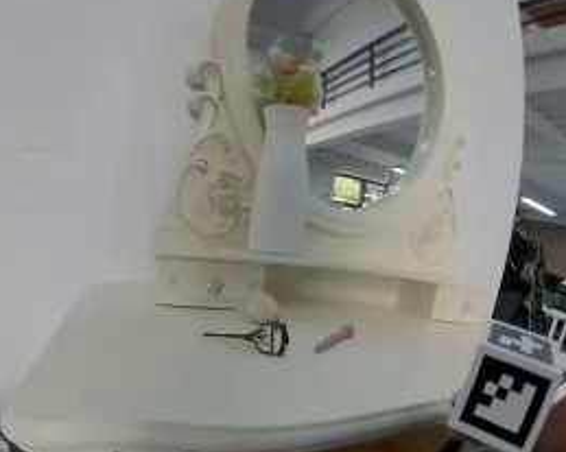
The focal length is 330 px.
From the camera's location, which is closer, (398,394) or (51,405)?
(51,405)

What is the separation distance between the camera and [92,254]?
1.792 ft

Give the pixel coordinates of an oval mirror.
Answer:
(333, 68)

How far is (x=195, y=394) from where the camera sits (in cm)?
23.5

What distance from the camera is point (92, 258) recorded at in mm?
546

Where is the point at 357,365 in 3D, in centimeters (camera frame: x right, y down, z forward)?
(9.1, 15.3, 36.2)

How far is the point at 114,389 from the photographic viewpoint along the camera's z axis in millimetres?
215

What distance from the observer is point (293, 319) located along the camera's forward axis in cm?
50.6

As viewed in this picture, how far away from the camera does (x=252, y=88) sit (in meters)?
0.597

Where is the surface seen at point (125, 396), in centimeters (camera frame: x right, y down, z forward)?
(-11.9, 12.7, 20.9)

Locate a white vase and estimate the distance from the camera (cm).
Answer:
(278, 177), 56.0 cm

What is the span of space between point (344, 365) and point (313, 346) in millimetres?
57

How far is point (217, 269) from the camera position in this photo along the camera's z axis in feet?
1.612

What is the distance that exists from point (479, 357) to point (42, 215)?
25.66 inches

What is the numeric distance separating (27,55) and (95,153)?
9.14 inches

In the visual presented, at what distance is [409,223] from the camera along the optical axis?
0.785m

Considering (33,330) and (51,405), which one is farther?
(33,330)

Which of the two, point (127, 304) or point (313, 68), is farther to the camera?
point (313, 68)

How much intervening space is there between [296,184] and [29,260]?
497 mm
